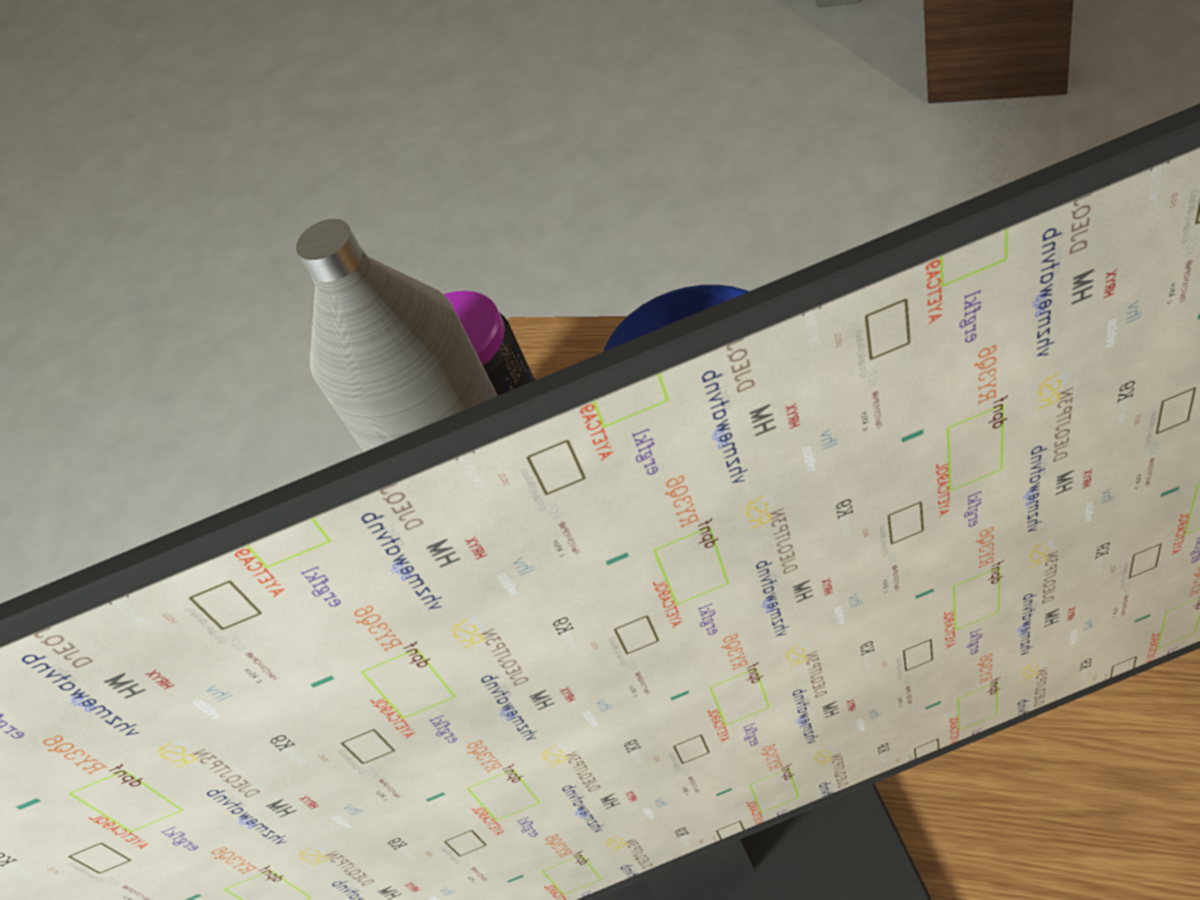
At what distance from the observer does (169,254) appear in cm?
220.2

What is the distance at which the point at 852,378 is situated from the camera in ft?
1.185

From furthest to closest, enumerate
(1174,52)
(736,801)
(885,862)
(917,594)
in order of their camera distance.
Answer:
1. (1174,52)
2. (885,862)
3. (736,801)
4. (917,594)

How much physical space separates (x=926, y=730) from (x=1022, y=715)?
0.060m

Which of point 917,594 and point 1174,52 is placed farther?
point 1174,52

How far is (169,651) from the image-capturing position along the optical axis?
0.358 meters

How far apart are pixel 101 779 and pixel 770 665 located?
249mm

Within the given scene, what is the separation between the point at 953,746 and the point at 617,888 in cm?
18.4

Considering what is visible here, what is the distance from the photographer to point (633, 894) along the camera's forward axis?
0.679 meters

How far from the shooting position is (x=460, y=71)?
231.8cm

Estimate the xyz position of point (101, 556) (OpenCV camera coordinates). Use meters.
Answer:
(-0.748, 0.160, 1.792)

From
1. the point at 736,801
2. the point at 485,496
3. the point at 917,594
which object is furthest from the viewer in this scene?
the point at 736,801

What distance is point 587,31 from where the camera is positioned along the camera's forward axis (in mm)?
2291

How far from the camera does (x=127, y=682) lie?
363mm

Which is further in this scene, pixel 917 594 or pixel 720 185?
pixel 720 185

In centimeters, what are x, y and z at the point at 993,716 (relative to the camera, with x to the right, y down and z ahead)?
(19.3, 13.1, 58.6)

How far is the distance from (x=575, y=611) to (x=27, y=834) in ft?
0.660

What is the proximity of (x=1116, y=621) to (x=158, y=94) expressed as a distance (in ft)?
8.116

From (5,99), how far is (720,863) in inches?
106.33

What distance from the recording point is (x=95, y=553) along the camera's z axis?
1.799 m

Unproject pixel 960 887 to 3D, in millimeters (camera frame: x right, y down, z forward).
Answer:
(195, 237, 647)

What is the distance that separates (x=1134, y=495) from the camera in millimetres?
467

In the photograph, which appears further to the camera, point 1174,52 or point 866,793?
point 1174,52
